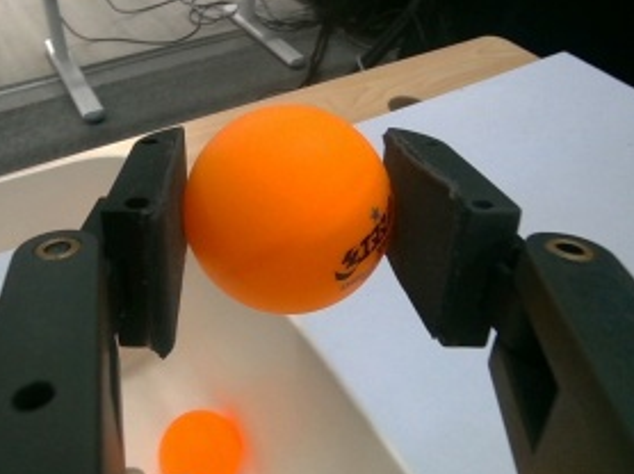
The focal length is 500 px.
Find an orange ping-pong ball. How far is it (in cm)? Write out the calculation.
Pixel: (201, 445)
Edge pixels: (160, 447), (242, 447)
Apparent size = 242 - 160 = 82 px
Actual size ≈ 4.1 cm
Depth = focal length * actual size / apparent size = 500 * 4.1 / 82 = 25.0 cm
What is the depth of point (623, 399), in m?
0.05
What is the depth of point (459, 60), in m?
0.64
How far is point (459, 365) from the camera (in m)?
0.31
